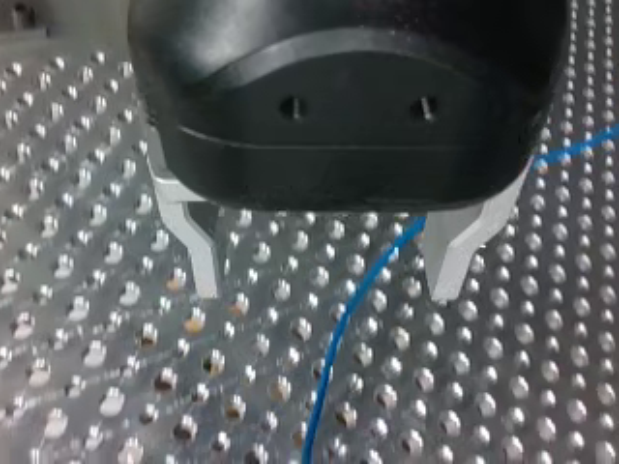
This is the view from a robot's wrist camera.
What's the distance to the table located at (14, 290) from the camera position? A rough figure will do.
Its depth is about 22 centimetres.
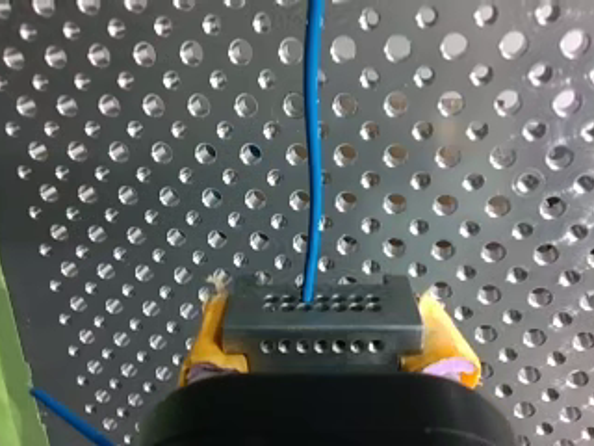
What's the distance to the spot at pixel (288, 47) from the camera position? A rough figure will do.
Its depth is about 21 centimetres.
